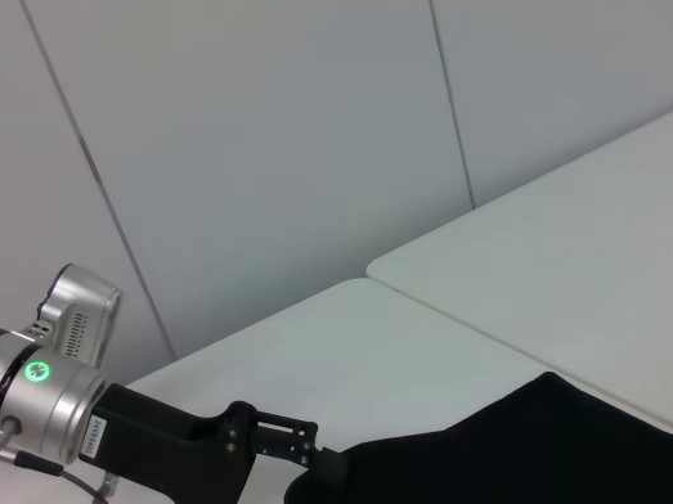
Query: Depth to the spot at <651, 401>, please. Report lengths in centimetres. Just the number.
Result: 51.4
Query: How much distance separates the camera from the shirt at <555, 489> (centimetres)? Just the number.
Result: 46.5
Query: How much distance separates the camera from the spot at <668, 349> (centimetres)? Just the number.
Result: 56.0
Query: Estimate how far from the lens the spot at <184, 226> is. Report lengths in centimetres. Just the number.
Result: 81.1
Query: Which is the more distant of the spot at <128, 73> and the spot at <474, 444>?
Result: spot at <128, 73>
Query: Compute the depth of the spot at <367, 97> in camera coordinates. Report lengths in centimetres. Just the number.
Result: 84.2
